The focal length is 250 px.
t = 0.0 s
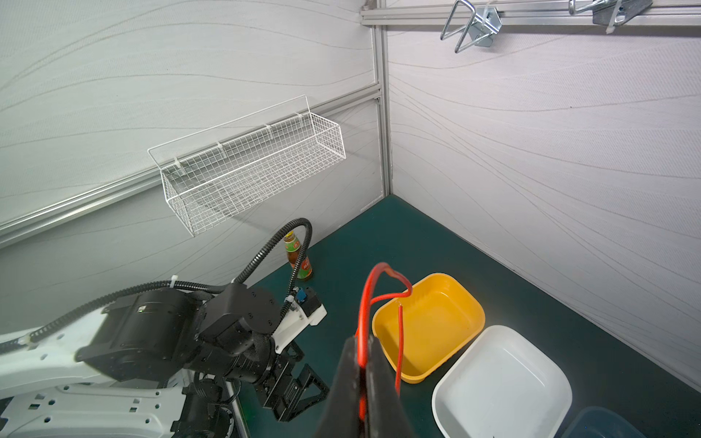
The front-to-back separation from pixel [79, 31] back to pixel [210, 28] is 3.8 inches.
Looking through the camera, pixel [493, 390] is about 19.8 inches away.
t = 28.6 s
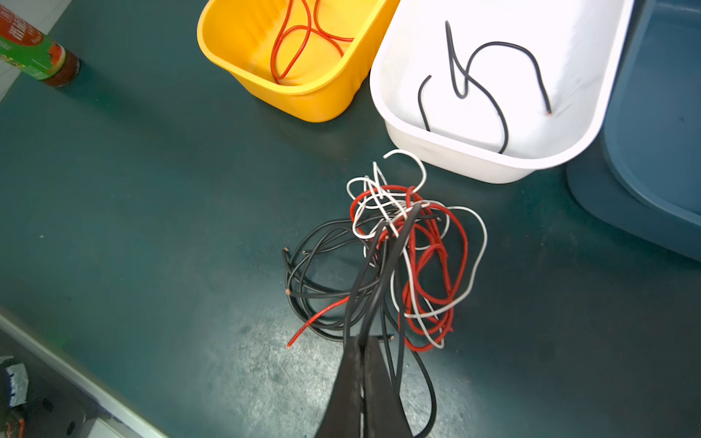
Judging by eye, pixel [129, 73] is 13.0 inches from the camera.
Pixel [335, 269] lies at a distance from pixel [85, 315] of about 10.5 inches.
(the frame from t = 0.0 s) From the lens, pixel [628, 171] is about 16.8 inches away.
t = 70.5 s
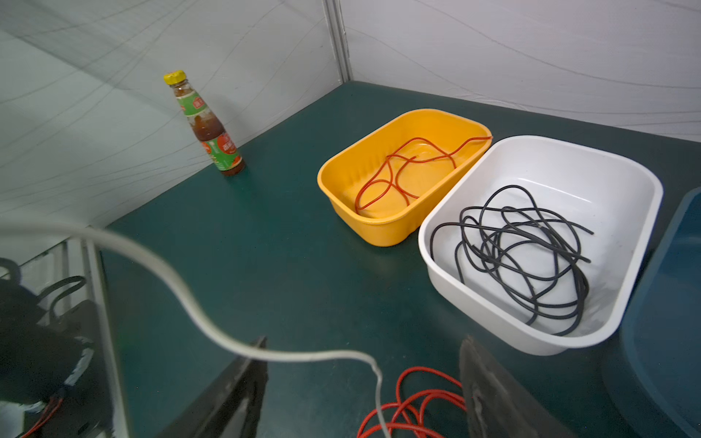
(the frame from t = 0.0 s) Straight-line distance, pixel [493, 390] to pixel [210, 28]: 35.0 inches.
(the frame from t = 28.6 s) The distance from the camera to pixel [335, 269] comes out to 8.9 inches.
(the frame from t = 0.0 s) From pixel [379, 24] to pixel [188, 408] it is 35.7 inches.
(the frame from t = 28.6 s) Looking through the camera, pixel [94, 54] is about 13.7 inches away.
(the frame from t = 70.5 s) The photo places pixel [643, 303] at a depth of 7.2 inches.
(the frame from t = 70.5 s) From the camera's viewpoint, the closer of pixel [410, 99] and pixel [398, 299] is pixel [398, 299].
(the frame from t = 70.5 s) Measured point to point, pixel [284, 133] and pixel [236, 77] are 6.3 inches apart.
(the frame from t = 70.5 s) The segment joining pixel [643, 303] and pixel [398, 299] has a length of 7.8 inches.
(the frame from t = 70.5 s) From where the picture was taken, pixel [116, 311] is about 13.5 inches away.
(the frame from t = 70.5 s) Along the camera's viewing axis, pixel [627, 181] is 10.7 inches out.
